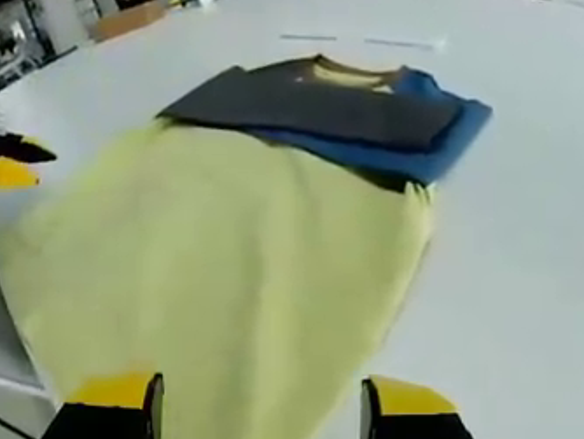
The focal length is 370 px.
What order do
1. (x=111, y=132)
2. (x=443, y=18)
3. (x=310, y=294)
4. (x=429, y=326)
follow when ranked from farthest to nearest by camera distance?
(x=443, y=18) > (x=111, y=132) > (x=310, y=294) > (x=429, y=326)

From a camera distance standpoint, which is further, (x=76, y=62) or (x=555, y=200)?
(x=76, y=62)

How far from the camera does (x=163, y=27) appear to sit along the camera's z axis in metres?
1.075

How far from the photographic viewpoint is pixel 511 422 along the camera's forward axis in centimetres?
11.9

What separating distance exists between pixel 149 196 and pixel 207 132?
101mm

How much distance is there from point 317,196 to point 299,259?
2.19 inches

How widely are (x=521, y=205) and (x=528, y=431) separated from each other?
5.71 inches

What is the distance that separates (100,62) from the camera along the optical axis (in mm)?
892

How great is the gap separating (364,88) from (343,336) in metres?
0.279

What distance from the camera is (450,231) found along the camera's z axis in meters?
0.207

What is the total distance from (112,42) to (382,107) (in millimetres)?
1243

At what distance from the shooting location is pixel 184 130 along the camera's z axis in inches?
14.70

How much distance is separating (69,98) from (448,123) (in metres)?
0.724

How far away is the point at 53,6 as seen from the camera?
140.64 inches

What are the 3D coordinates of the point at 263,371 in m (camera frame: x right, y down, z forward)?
(-0.012, 0.070, 0.161)

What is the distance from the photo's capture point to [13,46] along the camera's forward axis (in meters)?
3.794

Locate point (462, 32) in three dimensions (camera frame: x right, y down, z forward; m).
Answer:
(0.282, -0.292, 0.495)

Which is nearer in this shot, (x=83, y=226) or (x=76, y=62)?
(x=83, y=226)

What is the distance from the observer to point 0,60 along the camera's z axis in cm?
379.2

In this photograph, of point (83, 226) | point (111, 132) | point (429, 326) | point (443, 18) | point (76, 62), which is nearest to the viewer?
point (429, 326)

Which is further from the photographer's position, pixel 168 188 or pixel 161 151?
pixel 161 151

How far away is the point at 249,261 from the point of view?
218 mm

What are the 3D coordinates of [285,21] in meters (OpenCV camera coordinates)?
(-0.005, -0.418, 0.707)
